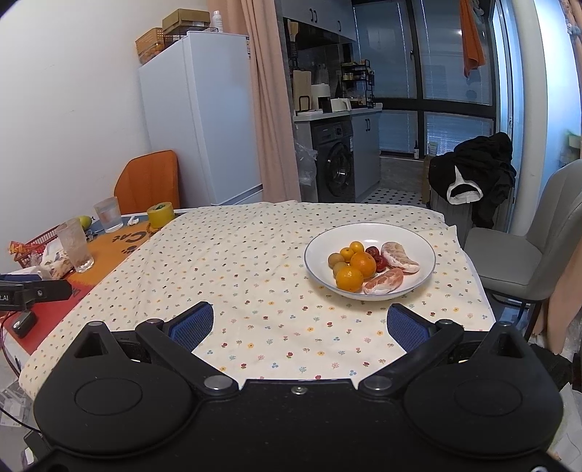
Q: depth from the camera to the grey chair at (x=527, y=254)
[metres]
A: 0.856m
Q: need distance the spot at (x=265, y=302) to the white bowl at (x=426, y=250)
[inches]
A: 10.4in
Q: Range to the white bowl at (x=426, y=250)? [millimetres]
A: 404mm
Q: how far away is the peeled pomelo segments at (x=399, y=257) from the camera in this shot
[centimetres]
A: 40.8cm
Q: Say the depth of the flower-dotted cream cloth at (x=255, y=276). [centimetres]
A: 45.1cm
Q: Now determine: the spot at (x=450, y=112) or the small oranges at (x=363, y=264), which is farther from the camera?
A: The spot at (x=450, y=112)
